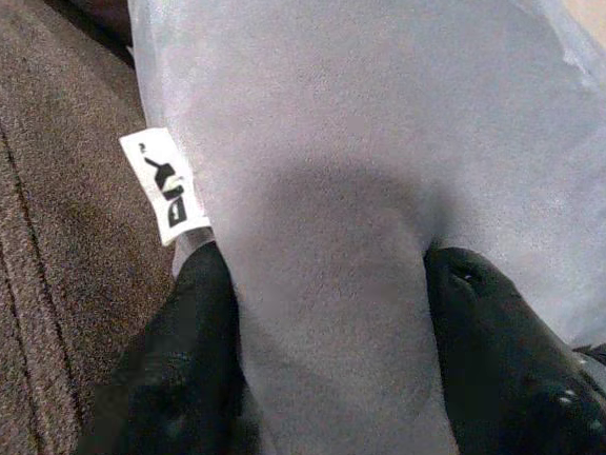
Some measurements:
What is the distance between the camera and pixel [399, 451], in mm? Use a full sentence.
Pixel [399, 451] sits 77 millimeters from the camera.
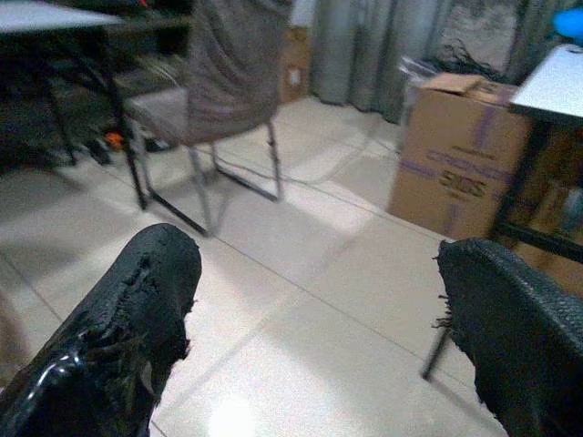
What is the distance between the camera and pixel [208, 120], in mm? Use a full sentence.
Pixel [208, 120] sits 1102 millimeters from the camera.
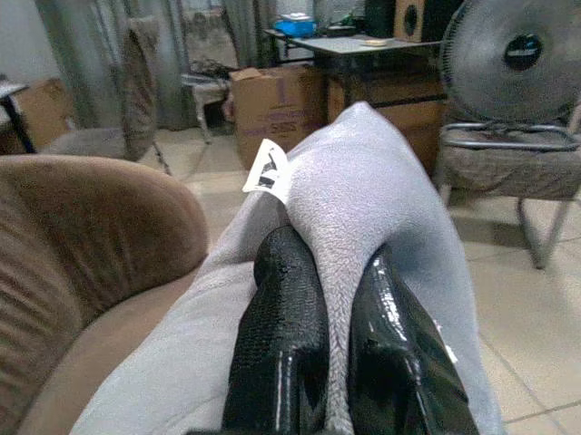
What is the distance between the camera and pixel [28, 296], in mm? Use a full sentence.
Pixel [28, 296] sits 611 millimeters from the camera.
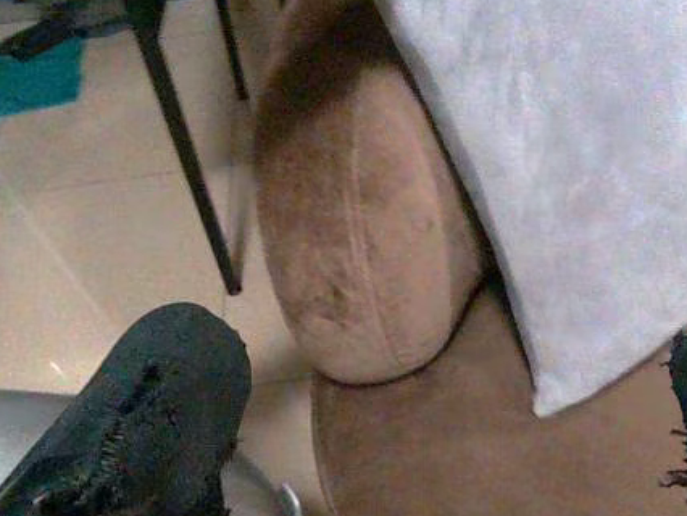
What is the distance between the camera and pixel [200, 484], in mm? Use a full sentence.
Pixel [200, 484] sits 85 millimeters from the camera.
